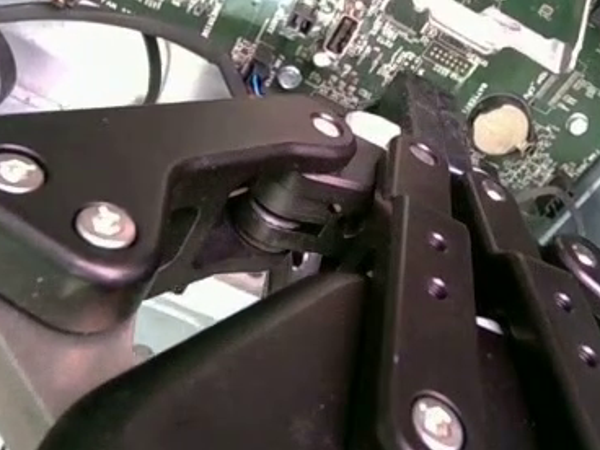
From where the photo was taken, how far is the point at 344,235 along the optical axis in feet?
0.39

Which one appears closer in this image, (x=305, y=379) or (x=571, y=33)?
(x=305, y=379)

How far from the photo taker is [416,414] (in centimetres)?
6.7

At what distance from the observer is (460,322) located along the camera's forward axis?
8.3 cm

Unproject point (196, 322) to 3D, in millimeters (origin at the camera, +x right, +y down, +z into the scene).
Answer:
(-27, 25, 177)

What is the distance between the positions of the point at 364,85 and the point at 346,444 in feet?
0.54

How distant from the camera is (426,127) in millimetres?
143

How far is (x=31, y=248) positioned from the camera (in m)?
0.07

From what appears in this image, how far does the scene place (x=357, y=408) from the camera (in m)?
0.07

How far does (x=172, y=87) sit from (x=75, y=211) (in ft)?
0.57

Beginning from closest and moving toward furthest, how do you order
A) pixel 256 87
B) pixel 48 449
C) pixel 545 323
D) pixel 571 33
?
pixel 48 449 < pixel 545 323 < pixel 571 33 < pixel 256 87

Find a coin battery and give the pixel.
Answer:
(501,124)

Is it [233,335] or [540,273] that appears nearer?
[233,335]

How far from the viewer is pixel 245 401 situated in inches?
2.72

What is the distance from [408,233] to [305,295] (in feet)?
0.06

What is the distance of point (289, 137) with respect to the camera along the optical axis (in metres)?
0.11

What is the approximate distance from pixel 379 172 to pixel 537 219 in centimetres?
14.2

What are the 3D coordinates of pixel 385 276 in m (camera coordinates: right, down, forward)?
(0.012, 0.007, 0.087)
